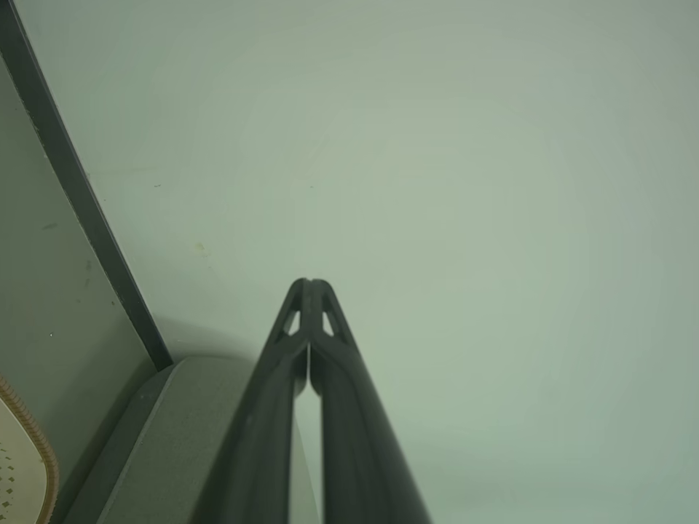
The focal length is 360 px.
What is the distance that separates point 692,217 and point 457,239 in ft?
1.150

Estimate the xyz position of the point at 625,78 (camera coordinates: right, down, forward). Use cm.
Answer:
(35.7, -23.8, 49.2)

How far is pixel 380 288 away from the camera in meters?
0.674

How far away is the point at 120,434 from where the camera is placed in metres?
0.621

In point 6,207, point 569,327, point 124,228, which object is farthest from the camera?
point 569,327

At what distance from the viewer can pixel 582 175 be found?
560mm

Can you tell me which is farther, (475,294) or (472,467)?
(472,467)

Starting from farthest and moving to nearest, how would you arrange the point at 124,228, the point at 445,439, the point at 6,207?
1. the point at 445,439
2. the point at 124,228
3. the point at 6,207

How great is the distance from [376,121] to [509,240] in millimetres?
297

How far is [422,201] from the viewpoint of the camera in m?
0.591

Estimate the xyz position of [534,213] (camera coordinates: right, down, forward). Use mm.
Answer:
(291, -75, 594)

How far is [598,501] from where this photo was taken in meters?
1.009

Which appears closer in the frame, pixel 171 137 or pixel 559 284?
pixel 171 137

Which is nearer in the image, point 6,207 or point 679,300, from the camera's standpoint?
point 6,207

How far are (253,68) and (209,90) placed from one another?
0.233ft

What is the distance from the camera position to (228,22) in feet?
1.482

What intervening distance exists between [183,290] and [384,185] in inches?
16.92

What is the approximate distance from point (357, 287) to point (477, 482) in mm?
693

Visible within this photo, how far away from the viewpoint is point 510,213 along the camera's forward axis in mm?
596

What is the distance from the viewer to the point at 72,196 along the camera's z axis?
55.3 centimetres

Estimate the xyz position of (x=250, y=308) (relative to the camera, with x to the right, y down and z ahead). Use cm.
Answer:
(-19.8, 9.5, 69.1)

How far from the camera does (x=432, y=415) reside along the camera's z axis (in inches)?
33.46

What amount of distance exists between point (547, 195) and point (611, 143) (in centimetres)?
10.3
